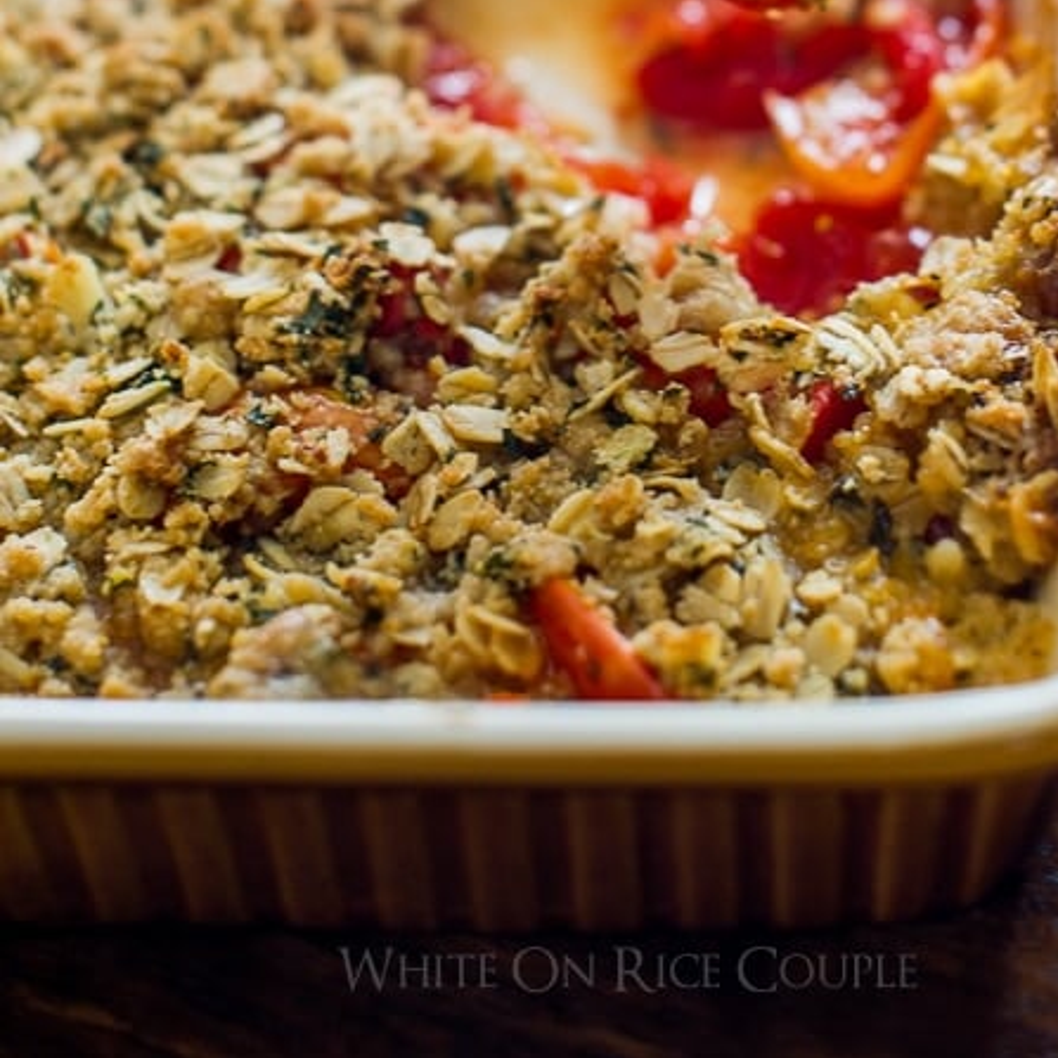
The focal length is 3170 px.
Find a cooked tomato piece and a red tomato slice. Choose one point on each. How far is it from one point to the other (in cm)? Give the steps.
Cooked tomato piece: pixel (822, 252), depth ~ 54.5 cm
Red tomato slice: pixel (737, 62), depth ~ 58.8 cm
Offset across the image ~ 3.6 cm
Depth offset = 58.8 - 54.5 = 4.3 cm
Distance = sqrt(offset across the image**2 + depth offset**2) = sqrt(3.6**2 + 4.3**2) = 5.6 cm
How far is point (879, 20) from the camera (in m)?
0.579
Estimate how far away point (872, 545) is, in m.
0.475
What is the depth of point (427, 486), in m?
0.480
